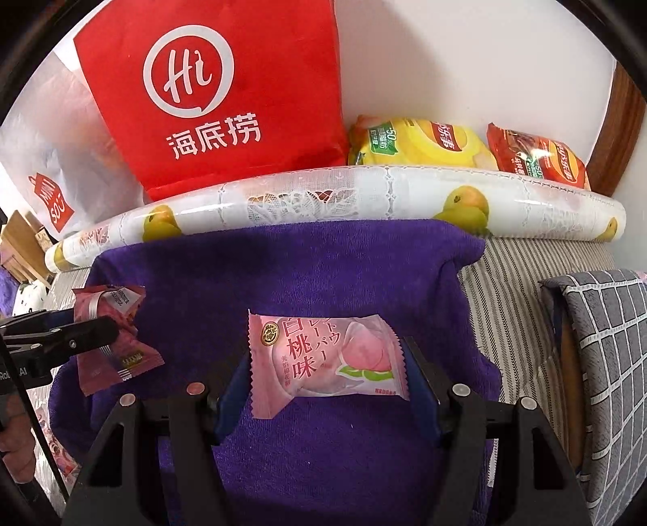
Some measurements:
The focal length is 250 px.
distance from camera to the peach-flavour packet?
~96 millimeters
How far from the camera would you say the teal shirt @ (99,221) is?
No teal shirt in this image
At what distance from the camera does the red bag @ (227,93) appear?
~138 millimeters
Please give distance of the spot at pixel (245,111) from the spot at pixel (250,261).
~119 millimeters
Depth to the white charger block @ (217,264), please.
No white charger block in this image
